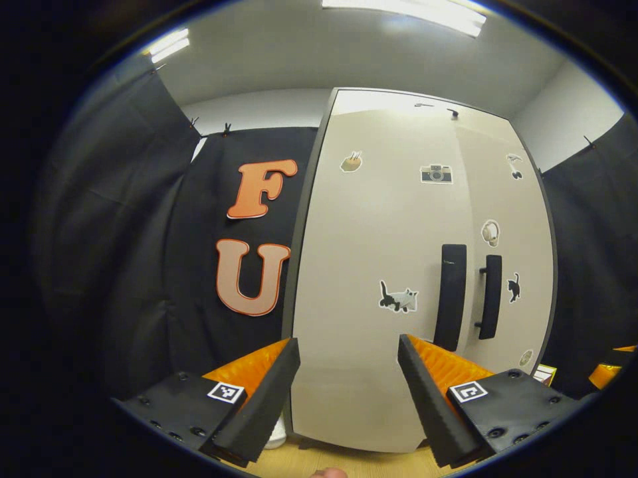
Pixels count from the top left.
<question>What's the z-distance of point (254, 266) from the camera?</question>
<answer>28.1 inches</answer>
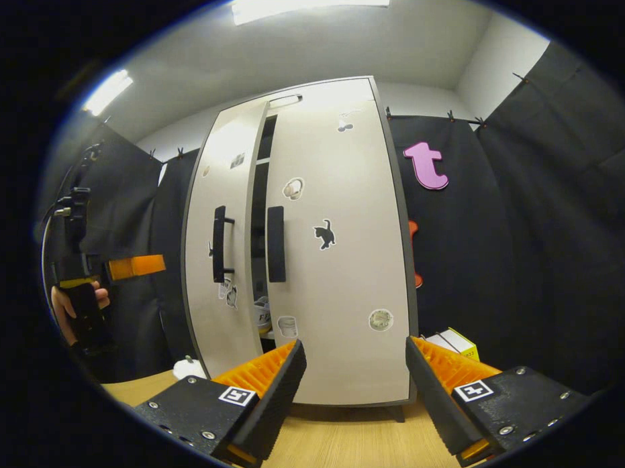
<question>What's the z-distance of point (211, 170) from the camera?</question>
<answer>20.1 inches</answer>
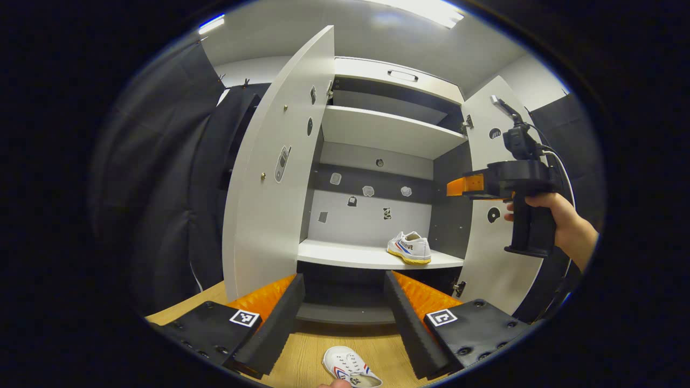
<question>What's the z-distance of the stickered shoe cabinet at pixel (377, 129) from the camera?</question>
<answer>21.2 inches</answer>
